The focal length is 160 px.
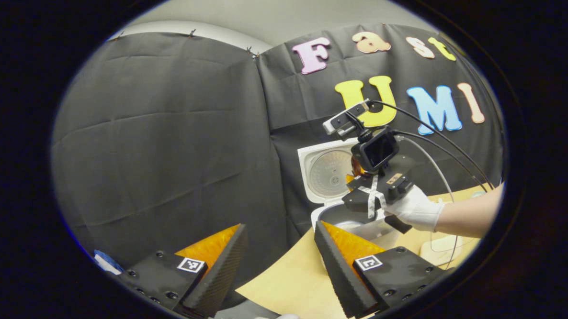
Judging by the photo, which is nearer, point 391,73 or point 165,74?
point 165,74

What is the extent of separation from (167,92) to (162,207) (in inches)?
23.81

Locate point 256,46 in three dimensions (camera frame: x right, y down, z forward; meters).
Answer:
(-0.428, -2.121, 1.833)

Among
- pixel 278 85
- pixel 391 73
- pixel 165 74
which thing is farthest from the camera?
pixel 278 85

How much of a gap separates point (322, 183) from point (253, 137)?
1.816 feet

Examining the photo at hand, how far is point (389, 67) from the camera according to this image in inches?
22.39

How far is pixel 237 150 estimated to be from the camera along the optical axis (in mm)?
823

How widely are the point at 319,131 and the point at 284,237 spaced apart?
0.890 metres

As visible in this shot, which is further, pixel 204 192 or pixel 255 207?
pixel 255 207

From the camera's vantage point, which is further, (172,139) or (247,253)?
(247,253)

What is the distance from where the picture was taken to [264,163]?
3.168 ft

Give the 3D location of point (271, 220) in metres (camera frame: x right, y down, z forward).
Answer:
(-0.079, 0.461, 0.944)

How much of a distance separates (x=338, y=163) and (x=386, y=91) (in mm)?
585

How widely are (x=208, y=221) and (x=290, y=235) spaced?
731 millimetres

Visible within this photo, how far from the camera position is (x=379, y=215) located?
385mm

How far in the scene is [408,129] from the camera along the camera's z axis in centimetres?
61.6

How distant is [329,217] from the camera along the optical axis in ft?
1.837

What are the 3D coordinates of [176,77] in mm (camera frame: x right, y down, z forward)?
(-554, -486, 532)

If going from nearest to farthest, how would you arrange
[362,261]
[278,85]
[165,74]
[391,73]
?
[362,261] < [165,74] < [391,73] < [278,85]

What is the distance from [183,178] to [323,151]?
0.595 m

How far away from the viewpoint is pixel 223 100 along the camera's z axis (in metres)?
0.773

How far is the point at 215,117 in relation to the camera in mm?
730

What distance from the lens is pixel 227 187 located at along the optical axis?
74.2cm
